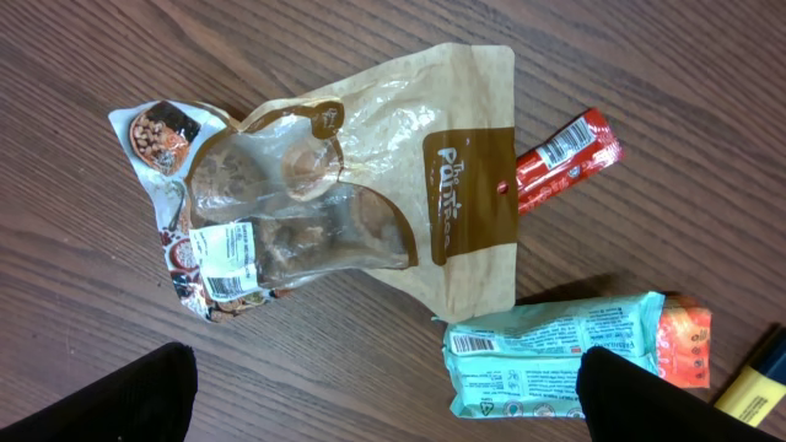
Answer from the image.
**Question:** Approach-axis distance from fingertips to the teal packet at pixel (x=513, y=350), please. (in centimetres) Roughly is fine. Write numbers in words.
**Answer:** Eleven centimetres

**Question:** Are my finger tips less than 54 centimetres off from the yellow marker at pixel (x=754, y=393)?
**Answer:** Yes

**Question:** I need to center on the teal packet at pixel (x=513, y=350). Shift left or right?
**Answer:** Right

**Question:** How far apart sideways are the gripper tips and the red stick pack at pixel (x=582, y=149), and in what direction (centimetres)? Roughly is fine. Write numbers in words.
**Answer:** Right eleven centimetres

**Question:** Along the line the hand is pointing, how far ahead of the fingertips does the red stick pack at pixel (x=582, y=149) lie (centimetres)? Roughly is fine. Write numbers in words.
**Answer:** Sixteen centimetres

